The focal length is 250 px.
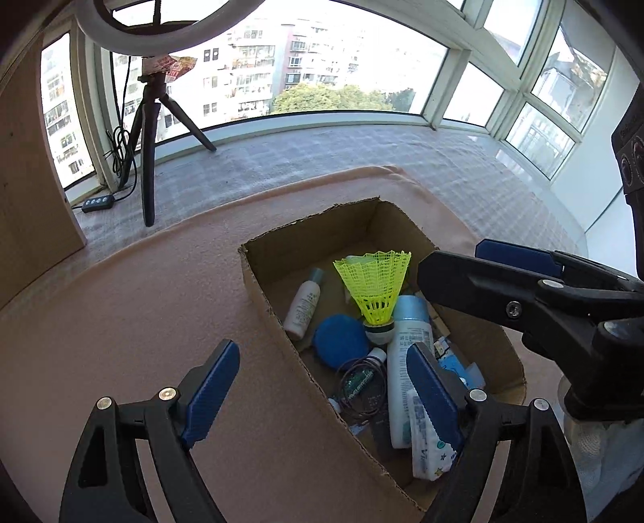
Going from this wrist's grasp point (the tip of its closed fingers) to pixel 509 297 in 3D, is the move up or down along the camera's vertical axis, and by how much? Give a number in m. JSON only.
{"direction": "up", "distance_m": 0.028}

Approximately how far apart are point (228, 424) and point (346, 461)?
4.08 inches

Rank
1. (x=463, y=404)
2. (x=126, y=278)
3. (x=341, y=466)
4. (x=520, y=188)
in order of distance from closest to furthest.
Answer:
(x=463, y=404) < (x=341, y=466) < (x=126, y=278) < (x=520, y=188)

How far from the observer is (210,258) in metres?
0.249

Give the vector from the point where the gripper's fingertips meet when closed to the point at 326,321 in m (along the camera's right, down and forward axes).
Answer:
(0.003, 0.006, 0.082)

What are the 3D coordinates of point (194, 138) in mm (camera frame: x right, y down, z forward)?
(-233, -246, 356)

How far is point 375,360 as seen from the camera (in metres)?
0.201

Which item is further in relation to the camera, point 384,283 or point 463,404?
point 384,283

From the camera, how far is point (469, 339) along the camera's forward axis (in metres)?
0.222

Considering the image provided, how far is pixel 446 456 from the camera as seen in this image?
0.124m

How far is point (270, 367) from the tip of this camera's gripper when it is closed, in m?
0.096

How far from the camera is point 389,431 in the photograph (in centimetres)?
17.6

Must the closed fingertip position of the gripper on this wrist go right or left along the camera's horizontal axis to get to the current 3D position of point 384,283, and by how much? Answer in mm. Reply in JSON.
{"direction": "right", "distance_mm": 50}

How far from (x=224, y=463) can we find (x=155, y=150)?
1.537 ft

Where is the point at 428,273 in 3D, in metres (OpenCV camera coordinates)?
(0.038, 0.000, 0.084)

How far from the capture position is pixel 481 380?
20.3 centimetres

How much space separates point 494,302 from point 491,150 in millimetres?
1105

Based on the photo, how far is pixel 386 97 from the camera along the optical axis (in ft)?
1.806

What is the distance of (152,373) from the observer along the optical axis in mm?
171

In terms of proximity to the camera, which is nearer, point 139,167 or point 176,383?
point 176,383

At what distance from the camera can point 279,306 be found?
0.229 meters

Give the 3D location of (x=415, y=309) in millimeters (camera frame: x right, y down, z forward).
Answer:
(88, 33, 221)

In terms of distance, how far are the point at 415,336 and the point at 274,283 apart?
0.143 metres

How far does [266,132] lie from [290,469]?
0.520 metres

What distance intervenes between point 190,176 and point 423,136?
2.050ft

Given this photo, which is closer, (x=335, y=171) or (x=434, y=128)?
(x=335, y=171)

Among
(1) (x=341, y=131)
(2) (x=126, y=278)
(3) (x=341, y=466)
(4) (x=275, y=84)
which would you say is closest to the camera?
(3) (x=341, y=466)
